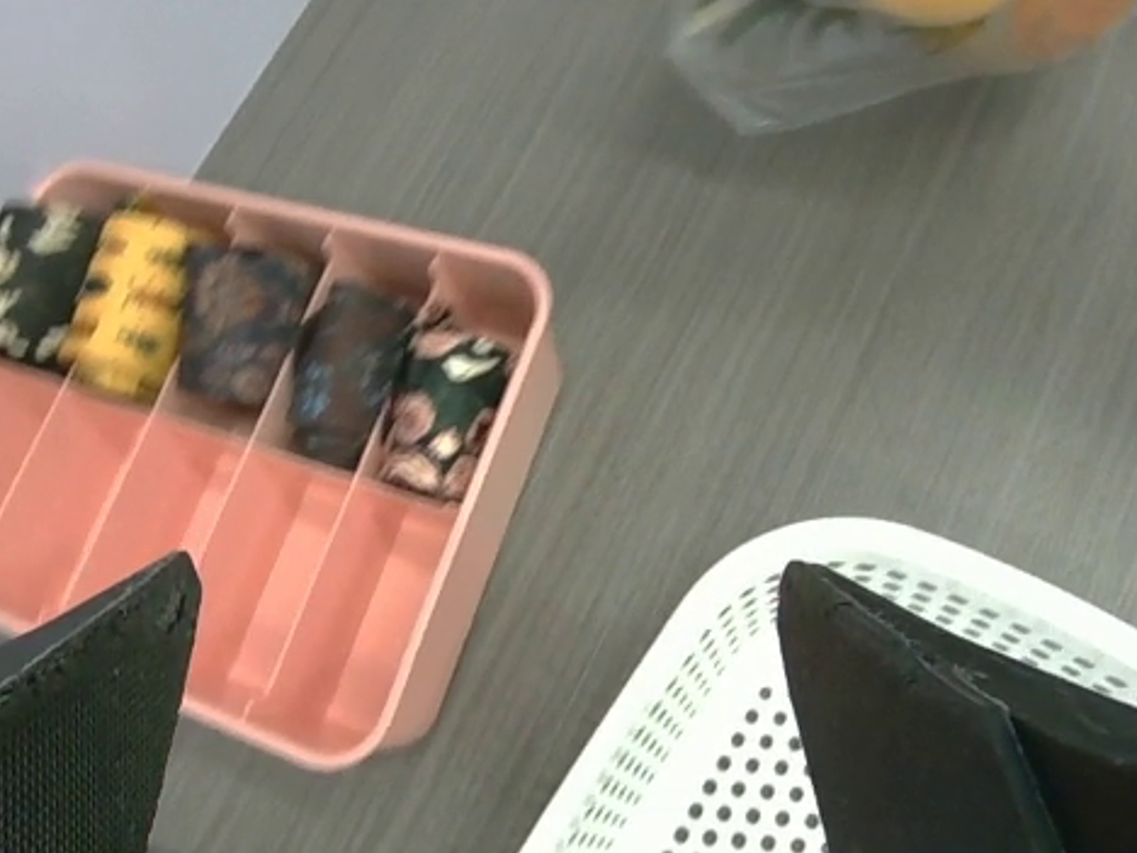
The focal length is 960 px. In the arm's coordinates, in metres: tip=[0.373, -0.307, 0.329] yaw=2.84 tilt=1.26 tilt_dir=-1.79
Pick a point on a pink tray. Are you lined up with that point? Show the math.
Pink tray: pixel (27, 489)
Spot straight below the gripper: (678, 731)
Gap right in the image ≈ -0.316 m
Gap up in the image ≈ 0.124 m
Image right, in the arm's axes = (cos(yaw), sin(yaw)) = (cos(2.84), sin(2.84)) = (-0.955, 0.297)
Image up, in the arm's axes = (-sin(yaw), cos(yaw)) = (-0.297, -0.955)
Move = gap right × image right + gap up × image up = -0.316 × (-0.955, 0.297) + 0.124 × (-0.297, -0.955) = (0.265, -0.212) m
Goal = tip + move = (0.373, -0.307) + (0.265, -0.212) = (0.638, -0.519) m
Length of the move = √(0.265² + (-0.212)²) = 0.339 m
Lined up (within 0.02 m)? 0.339 ≥ 0.02, so no
